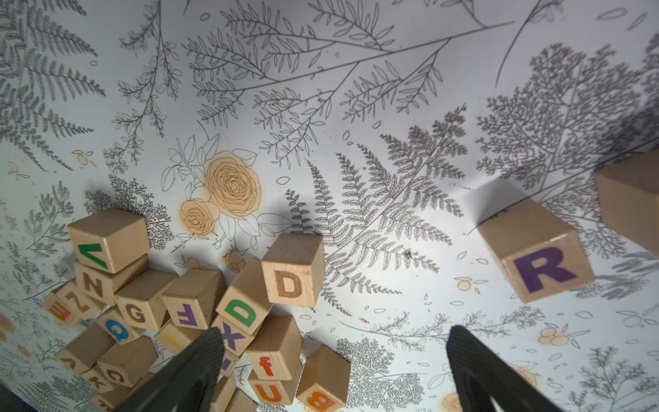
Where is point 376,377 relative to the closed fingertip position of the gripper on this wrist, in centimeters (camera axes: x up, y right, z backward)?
(-8.3, 3.6, -9.9)

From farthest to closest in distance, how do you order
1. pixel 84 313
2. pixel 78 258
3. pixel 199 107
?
pixel 84 313 → pixel 78 258 → pixel 199 107

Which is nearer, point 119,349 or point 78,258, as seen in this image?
point 78,258

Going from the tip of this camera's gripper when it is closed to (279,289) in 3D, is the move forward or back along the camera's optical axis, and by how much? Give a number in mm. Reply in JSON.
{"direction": "forward", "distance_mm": 40}

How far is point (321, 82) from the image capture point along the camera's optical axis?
116 mm

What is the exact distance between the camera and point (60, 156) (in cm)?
16.6

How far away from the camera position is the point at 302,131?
0.127 metres

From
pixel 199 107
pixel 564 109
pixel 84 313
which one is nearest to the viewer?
pixel 564 109

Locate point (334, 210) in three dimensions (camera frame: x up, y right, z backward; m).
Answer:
(-0.002, 0.001, -0.142)

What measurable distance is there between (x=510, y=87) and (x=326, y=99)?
84mm

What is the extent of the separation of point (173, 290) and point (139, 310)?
0.035 metres

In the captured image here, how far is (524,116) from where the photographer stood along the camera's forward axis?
106 mm

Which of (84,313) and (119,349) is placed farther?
(119,349)

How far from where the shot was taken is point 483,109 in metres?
0.108

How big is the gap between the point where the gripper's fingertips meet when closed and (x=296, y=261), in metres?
0.045

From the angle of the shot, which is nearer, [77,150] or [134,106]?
[134,106]

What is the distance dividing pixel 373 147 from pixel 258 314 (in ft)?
0.392

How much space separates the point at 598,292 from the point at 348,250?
0.144 metres

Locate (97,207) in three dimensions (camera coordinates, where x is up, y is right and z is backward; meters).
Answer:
(0.000, -0.183, -0.179)

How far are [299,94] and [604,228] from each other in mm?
170

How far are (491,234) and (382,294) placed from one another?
0.076 m

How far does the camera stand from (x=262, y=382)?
17.7 cm

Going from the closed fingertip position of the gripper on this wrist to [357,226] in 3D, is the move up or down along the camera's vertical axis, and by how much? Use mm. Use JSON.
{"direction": "up", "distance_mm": 40}

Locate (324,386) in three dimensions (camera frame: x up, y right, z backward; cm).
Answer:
(-12.1, -0.6, -16.7)

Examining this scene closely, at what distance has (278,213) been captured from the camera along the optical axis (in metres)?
0.150

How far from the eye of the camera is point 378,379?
0.639ft

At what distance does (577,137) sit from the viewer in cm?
10.5
